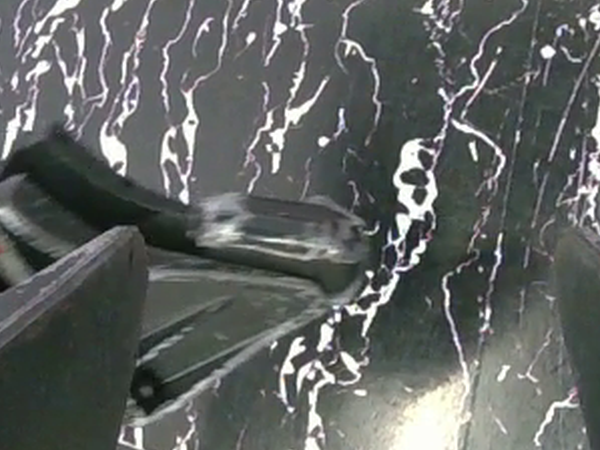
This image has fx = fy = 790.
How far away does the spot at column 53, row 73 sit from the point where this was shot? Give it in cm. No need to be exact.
57
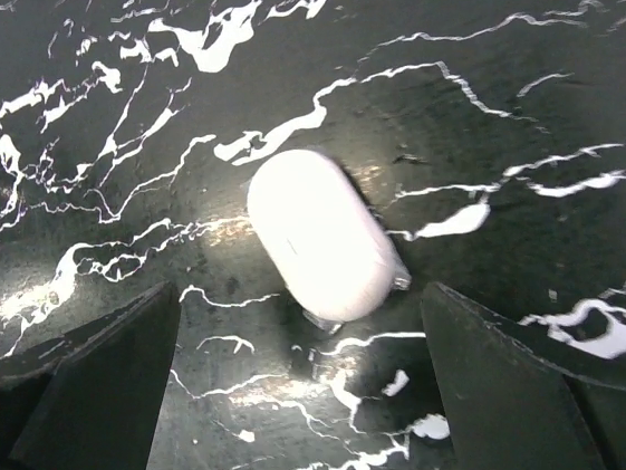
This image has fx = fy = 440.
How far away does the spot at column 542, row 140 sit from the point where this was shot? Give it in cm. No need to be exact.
15
